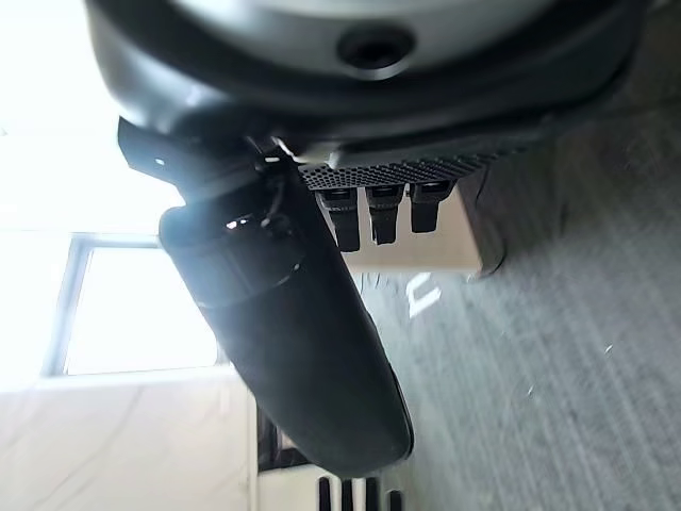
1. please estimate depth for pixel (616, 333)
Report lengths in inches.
29.0 in
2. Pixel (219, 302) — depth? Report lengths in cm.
6.2 cm
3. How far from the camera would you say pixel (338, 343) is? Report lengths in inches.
2.6 in
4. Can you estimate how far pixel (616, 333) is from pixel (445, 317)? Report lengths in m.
0.638 m
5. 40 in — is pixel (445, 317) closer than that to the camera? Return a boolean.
false
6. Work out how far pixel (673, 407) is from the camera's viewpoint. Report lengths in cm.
63.3 cm
